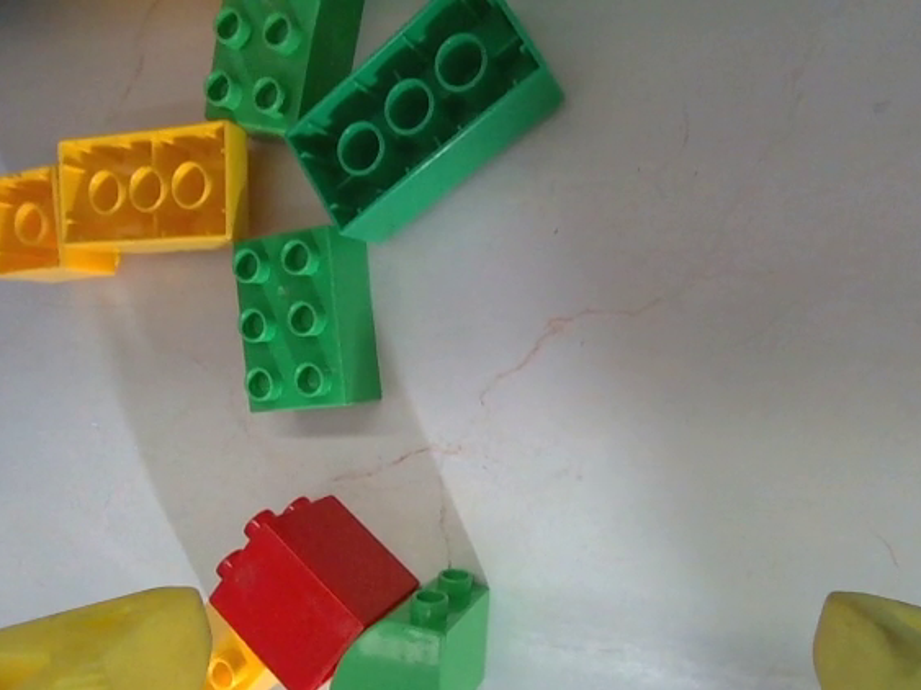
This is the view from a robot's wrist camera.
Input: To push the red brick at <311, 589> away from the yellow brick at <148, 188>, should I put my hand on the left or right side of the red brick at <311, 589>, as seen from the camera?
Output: left
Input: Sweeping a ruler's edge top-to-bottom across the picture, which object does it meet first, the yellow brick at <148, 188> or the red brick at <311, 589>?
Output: the yellow brick
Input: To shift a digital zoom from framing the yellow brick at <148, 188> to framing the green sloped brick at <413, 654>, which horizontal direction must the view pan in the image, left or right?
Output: right
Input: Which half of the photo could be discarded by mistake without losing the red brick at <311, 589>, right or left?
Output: right
